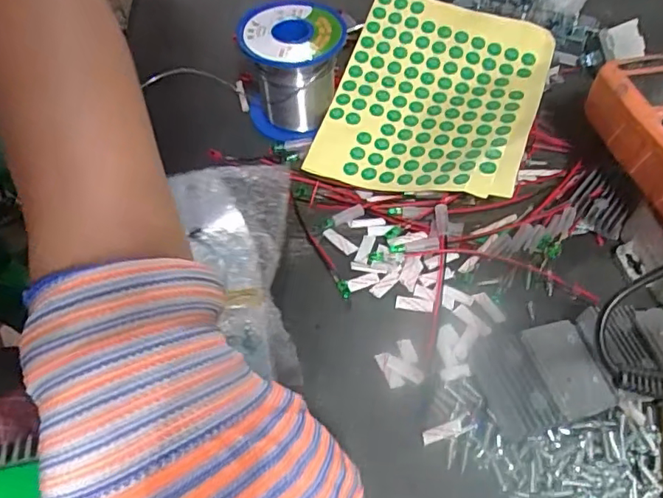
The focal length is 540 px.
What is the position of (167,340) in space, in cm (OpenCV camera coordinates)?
(-4.5, 2.5, 15.2)

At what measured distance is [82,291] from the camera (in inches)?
5.79

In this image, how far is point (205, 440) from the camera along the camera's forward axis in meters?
0.143

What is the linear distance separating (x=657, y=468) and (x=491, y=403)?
0.245 ft

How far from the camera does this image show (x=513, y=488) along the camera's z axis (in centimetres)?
22.6

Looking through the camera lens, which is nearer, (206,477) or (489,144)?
(206,477)

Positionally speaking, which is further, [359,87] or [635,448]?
[359,87]

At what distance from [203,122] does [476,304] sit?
0.232 m

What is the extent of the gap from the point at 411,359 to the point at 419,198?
102 millimetres

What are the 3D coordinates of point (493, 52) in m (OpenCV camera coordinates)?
(0.111, -0.135, 0.367)

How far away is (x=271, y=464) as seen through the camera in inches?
5.90

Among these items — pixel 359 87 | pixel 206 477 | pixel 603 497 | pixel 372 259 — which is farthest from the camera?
pixel 359 87

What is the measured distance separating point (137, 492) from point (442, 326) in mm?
175

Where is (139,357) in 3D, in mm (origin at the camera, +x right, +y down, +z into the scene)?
(-50, 29, 146)

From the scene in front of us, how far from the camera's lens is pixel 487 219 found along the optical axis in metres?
0.315

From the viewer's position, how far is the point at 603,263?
30.0 cm

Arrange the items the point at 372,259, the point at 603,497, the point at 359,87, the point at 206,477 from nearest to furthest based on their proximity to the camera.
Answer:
the point at 206,477
the point at 603,497
the point at 372,259
the point at 359,87

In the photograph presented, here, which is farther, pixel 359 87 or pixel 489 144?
pixel 359 87

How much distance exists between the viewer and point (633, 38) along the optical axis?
38.2 centimetres

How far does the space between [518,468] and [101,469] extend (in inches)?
6.72

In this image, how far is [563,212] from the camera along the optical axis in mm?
307

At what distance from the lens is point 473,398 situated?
25.0 cm

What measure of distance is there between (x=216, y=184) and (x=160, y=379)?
17.6 cm
